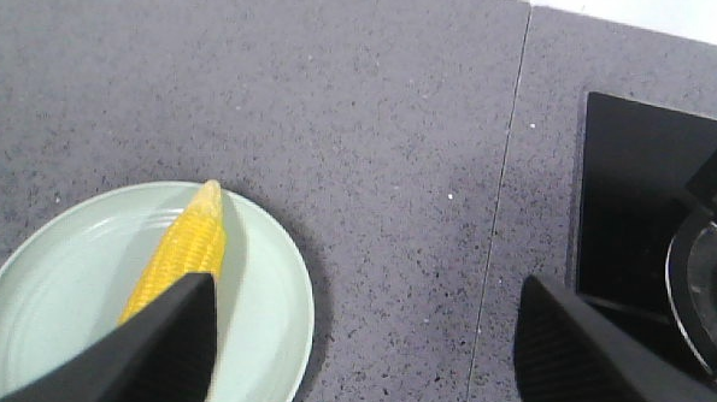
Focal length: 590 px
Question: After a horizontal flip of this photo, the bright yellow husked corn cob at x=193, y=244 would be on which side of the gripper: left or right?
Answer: right

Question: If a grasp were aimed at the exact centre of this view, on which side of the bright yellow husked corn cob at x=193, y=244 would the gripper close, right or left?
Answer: right

